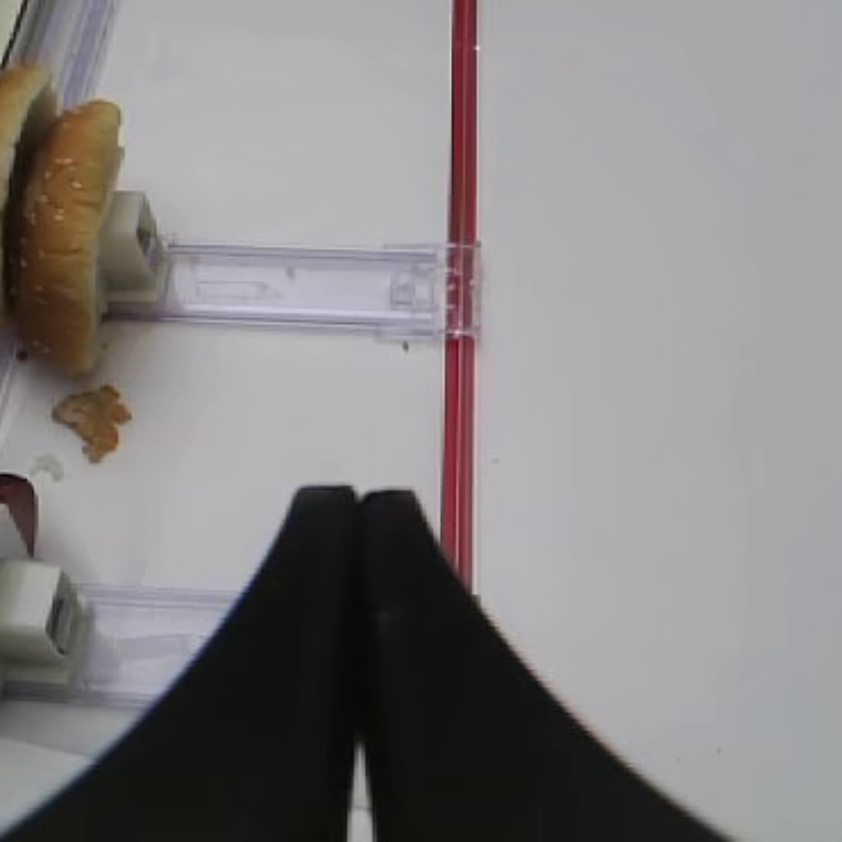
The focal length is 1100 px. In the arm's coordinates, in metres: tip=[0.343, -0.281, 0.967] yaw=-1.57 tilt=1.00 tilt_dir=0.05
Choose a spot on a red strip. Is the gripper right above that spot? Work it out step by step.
Red strip: pixel (457, 495)
Going straight down, the gripper lands at: (420, 827)
Offset right in the picture ≈ 0.015 m
Offset up in the picture ≈ 0.091 m
Picture right, in the arm's axes = (cos(yaw), sin(yaw)) = (cos(-1.57), sin(-1.57)) = (0.001, -1.000)
Picture up, in the arm's axes = (-sin(yaw), cos(yaw)) = (1.000, 0.001)
Move = offset right × picture right + offset up × picture up = 0.015 × (0.001, -1.000) + 0.091 × (1.000, 0.001) = (0.091, -0.015) m
Goal = tip + move = (0.343, -0.281) + (0.091, -0.015) = (0.434, -0.296) m
Distance to move = √(0.091² + (-0.015)²) = 0.092 m
Lined up (within 0.02 m)? 0.092 ≥ 0.02, so no
